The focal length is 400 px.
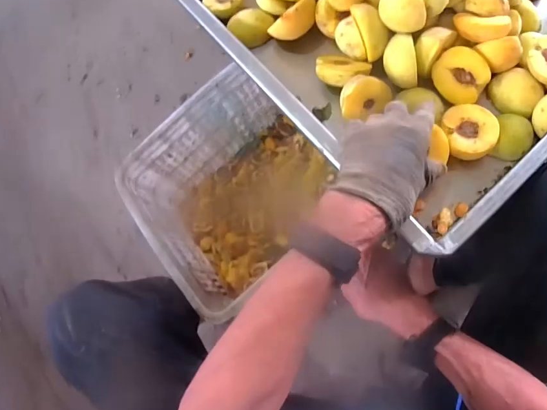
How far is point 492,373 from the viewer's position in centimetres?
32.7

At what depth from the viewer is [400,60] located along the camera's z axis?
0.442 metres

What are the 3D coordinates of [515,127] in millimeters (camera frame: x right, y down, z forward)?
(285, -98, 406)

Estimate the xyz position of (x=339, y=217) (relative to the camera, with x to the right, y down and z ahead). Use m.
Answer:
(0.056, 0.011, 0.334)

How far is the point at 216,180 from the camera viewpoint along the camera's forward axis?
0.912 meters

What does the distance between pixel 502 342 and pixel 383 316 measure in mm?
140

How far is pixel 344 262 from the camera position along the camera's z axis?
1.034 feet

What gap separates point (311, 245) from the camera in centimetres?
33.0

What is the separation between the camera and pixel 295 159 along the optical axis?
2.941 feet

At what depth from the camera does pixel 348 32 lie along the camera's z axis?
46.1cm

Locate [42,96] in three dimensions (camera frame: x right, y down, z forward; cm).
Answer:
(-88.3, -39.0, 125.4)

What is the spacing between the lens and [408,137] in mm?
347

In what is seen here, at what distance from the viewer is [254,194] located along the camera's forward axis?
88.7 cm
